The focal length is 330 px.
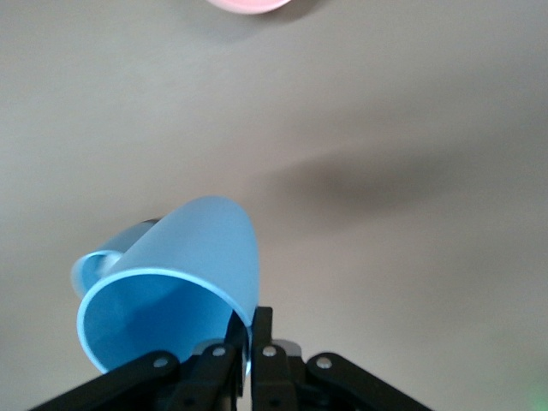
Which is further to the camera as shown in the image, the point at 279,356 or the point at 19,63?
the point at 19,63

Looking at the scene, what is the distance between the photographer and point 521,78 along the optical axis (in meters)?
0.344

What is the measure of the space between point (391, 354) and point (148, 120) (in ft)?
1.533

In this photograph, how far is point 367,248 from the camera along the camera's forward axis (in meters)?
0.428

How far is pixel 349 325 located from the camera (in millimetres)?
476

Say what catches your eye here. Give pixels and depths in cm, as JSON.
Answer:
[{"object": "cup", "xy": [184, 274], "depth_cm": 12.6}]

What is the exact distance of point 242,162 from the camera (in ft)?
1.297

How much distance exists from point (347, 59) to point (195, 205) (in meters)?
0.252

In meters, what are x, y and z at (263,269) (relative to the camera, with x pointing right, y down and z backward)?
(-0.017, 0.084, -0.449)

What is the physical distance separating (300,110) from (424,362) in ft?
1.356

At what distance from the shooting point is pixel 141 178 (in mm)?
411

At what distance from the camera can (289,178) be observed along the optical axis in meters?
0.399

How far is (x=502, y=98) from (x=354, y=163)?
6.65 inches

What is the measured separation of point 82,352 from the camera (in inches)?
20.76

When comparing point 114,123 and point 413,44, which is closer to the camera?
point 413,44

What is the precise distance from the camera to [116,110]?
0.381 m

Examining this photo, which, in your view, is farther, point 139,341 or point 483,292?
point 483,292

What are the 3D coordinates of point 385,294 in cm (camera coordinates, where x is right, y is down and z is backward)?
(15.0, 12.1, -45.3)
